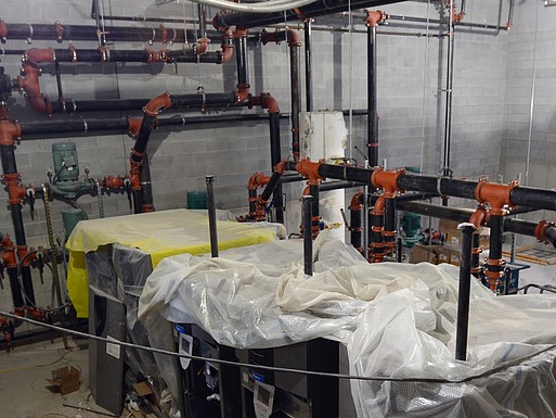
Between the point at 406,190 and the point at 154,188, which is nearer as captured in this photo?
the point at 406,190

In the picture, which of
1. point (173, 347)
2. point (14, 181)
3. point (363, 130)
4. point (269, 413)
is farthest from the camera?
point (363, 130)

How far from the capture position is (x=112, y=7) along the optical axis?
6530 millimetres

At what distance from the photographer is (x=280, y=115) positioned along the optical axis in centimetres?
736

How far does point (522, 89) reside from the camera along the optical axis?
31.0 ft

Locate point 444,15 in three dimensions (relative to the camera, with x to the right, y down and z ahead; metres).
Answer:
(2.24, -2.51, 8.23)

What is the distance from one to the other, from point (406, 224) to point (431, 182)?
3293mm

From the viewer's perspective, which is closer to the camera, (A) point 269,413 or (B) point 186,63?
(A) point 269,413

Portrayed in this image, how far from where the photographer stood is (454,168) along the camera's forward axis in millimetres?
9233

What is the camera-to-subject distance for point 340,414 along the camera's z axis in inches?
96.5

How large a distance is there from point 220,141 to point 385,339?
5.23m

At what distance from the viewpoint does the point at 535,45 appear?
8160 mm

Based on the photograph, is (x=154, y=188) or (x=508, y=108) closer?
(x=154, y=188)

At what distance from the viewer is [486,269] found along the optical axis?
11.9 feet

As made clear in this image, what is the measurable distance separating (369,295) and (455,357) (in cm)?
73

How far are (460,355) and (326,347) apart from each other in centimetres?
75

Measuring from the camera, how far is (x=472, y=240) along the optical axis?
2.04 metres

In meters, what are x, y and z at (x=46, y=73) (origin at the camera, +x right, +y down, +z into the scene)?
(-2.23, -1.27, 6.15)

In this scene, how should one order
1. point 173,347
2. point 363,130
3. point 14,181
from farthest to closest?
point 363,130
point 14,181
point 173,347

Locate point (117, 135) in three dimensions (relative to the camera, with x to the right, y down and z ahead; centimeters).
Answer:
(-167, -74, 656)

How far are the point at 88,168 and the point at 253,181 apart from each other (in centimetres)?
175

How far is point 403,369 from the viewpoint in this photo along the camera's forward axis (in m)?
2.05

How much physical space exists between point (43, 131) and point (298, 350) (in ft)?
14.2
